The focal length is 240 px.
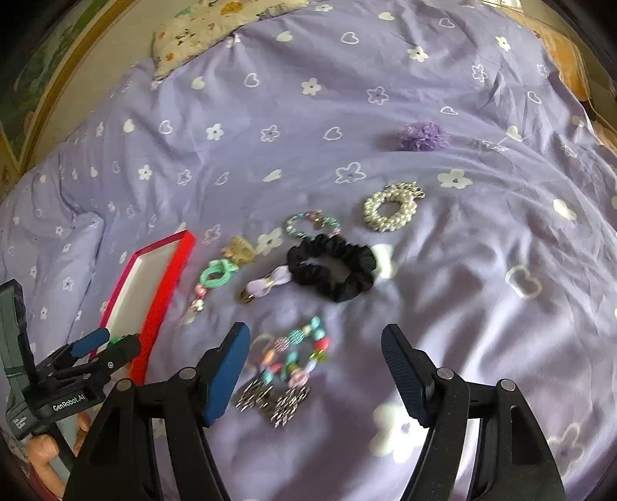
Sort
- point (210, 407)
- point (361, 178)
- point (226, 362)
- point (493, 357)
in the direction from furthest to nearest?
point (361, 178) → point (493, 357) → point (226, 362) → point (210, 407)

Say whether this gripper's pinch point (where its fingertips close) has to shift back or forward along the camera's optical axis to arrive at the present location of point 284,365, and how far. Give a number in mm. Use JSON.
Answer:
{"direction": "forward", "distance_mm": 48}

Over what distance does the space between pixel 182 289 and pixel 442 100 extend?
23.40 inches

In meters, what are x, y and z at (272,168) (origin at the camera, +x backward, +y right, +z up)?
(-0.404, -0.076, 0.175)

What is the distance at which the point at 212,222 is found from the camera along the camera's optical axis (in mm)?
399

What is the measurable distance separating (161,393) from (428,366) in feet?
0.329

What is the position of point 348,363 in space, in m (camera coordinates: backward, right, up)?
(-0.162, 0.025, -0.072)

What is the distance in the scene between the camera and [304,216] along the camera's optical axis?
29.3cm

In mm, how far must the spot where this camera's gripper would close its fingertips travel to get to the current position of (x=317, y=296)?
88

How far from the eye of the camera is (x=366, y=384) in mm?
141

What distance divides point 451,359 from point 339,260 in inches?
5.31

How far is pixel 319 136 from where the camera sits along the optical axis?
0.409 metres

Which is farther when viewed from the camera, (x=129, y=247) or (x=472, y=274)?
(x=129, y=247)

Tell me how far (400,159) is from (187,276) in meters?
0.362

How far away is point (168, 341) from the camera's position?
0.813ft

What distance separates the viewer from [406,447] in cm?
10.0

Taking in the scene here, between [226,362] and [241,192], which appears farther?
[241,192]

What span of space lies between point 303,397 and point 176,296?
10.36 inches

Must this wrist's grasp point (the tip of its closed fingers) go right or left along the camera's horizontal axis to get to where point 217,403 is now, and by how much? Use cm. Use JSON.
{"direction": "left", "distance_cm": 3.5}

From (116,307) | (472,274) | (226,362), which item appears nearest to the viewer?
(226,362)

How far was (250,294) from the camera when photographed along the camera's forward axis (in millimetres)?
251

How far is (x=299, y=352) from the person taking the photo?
0.184m

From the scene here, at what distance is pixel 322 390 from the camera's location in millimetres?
152

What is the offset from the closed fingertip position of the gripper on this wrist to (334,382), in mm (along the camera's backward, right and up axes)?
(-24, 14, -47)

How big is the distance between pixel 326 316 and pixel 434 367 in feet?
0.426

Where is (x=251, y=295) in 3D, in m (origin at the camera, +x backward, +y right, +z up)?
(-0.238, -0.064, -0.031)

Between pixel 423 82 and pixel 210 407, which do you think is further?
pixel 423 82
